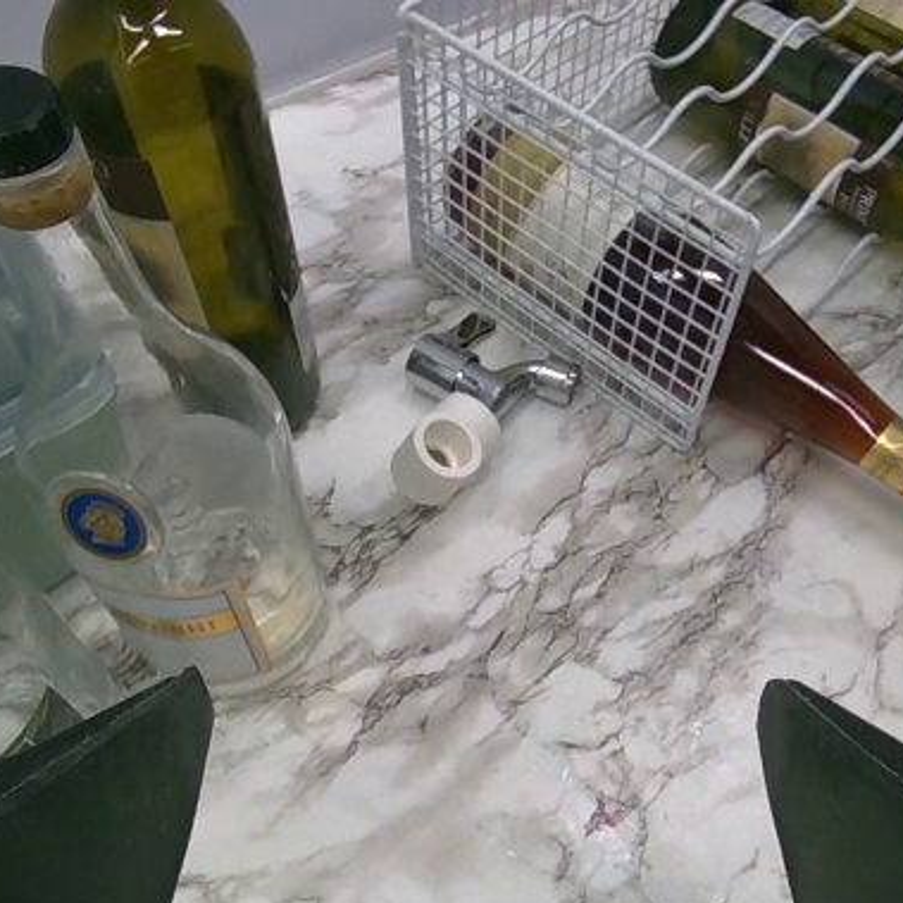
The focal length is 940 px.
If a plate must go to the right of both the amber-red wine bottle located at [646, 287] and the olive-green wine bottle located at [153, 77] in the image, which one must it go beside, the amber-red wine bottle located at [646, 287] or the olive-green wine bottle located at [153, 77]?
Answer: The amber-red wine bottle
Suppose the olive-green wine bottle located at [153, 77] is moved to where the amber-red wine bottle located at [646, 287] now sits. Which way does it go in the image, right or left?
Answer: Right
Suppose both were swapped for identical balls at the same spots. Which ball would appear tinier, the black cap located at [1, 120] or the amber-red wine bottle located at [646, 287]?
Answer: The amber-red wine bottle
To push the black cap located at [1, 120] away from the gripper, which side of it should your hand go on, right or left, as seen from the camera?
Answer: Right
